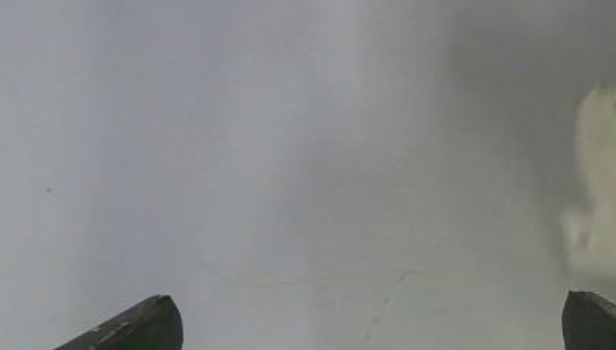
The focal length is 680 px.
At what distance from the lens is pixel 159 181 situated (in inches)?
17.88

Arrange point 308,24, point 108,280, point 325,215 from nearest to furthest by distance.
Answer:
point 108,280 → point 325,215 → point 308,24

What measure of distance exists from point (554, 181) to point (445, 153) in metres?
0.084

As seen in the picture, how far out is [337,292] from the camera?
43.0cm

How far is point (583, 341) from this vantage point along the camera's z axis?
128 mm

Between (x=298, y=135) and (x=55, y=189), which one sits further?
(x=298, y=135)

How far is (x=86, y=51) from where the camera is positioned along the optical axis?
496 millimetres

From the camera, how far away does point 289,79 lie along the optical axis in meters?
0.503

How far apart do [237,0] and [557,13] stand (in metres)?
0.267

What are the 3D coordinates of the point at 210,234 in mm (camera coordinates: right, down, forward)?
(-61, 39, 441)

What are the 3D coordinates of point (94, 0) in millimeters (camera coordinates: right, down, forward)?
(-153, -125, 517)

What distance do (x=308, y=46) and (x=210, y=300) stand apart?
209 millimetres

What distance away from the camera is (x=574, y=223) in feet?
1.548

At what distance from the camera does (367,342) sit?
417mm

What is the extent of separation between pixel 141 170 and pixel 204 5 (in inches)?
5.71

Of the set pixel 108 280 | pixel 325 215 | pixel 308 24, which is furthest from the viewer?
pixel 308 24

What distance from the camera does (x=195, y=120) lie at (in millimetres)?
479

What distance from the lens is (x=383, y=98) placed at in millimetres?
505

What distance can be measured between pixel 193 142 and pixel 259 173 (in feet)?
0.162

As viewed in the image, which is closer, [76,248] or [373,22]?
[76,248]

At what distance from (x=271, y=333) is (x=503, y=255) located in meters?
0.168

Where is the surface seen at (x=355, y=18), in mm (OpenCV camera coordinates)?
(38, -122, 537)
